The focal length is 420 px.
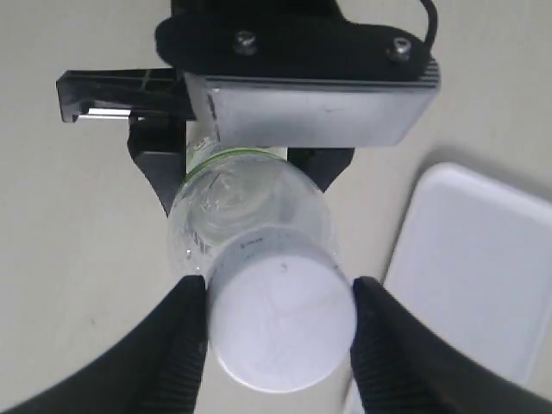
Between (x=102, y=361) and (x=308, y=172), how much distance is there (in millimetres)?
144

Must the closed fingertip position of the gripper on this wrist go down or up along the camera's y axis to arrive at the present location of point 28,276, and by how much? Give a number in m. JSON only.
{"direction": "down", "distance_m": 0.027}

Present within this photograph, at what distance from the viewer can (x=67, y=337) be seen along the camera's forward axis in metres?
0.312

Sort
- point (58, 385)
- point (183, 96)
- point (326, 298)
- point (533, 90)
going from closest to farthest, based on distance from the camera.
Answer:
point (58, 385) → point (326, 298) → point (183, 96) → point (533, 90)

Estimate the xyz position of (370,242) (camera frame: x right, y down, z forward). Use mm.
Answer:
(84, 46, 377)

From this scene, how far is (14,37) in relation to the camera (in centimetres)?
28.4

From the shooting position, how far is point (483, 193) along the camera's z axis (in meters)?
0.406

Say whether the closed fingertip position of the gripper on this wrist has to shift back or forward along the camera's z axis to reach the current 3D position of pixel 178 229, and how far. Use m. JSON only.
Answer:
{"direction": "forward", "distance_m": 0.047}

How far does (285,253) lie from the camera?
0.107m

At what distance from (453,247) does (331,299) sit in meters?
0.333

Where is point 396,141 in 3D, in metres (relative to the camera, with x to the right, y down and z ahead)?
(0.039, -0.016, 0.137)

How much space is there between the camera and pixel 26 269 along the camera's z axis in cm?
30.0

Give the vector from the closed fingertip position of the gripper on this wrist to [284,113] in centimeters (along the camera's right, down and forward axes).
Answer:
(0.1, -5.6, 0.1)

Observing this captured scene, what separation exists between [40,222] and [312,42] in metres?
0.257

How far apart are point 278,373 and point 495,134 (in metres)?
0.373

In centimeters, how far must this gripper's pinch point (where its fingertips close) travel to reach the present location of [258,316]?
1.4

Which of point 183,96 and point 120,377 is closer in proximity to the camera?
point 120,377

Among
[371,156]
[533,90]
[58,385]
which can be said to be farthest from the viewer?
[533,90]

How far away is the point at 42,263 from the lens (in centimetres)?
30.2

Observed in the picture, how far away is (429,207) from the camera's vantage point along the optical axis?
1.279ft

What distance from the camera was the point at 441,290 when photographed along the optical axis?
40.5 cm

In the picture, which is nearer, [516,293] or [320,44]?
[320,44]

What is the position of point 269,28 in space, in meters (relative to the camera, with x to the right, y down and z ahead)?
(-0.002, -0.046, 0.121)

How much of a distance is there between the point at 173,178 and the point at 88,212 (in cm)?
14.1

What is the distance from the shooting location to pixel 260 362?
109mm

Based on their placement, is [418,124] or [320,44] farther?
[418,124]

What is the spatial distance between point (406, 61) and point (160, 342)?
10.0cm
